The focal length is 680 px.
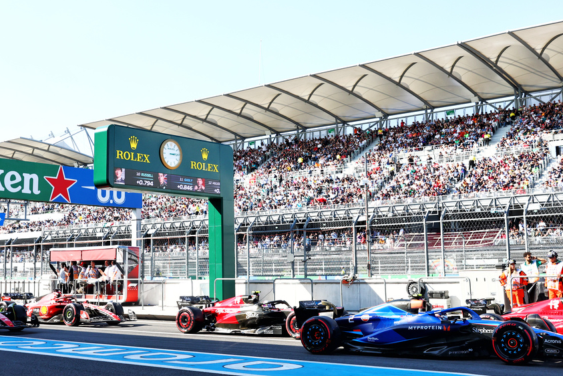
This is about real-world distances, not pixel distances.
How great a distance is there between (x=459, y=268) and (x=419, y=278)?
2288mm

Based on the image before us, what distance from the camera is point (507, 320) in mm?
9770

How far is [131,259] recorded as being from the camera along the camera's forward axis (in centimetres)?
2530

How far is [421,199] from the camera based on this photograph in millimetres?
27536

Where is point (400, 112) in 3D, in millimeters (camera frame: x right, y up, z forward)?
(7027, 4496, 40386)

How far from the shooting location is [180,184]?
19.6 m

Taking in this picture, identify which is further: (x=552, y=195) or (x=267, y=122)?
(x=267, y=122)

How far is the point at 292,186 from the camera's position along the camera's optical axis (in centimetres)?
3893

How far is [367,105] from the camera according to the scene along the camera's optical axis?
38665mm

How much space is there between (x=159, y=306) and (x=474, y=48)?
17.7 metres

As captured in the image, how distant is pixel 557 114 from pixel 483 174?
550cm

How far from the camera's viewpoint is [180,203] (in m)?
41.9

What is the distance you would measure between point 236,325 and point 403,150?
25149mm

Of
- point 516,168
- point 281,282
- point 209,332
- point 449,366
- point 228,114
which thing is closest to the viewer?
point 449,366

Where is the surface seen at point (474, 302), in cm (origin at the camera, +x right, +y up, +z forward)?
(380, -226, 1368)

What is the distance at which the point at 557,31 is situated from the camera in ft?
92.3

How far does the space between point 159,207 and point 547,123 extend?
23206 millimetres

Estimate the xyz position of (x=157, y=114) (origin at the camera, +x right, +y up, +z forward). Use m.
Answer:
(-7.25, 4.33, 39.45)

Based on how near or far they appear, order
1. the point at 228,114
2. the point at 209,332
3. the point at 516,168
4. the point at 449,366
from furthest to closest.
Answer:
the point at 228,114 > the point at 516,168 > the point at 209,332 > the point at 449,366

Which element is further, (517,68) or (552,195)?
(517,68)

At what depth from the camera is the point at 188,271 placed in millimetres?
22381

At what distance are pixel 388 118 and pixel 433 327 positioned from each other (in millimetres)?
32221

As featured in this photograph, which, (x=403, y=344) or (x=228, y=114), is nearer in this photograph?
(x=403, y=344)
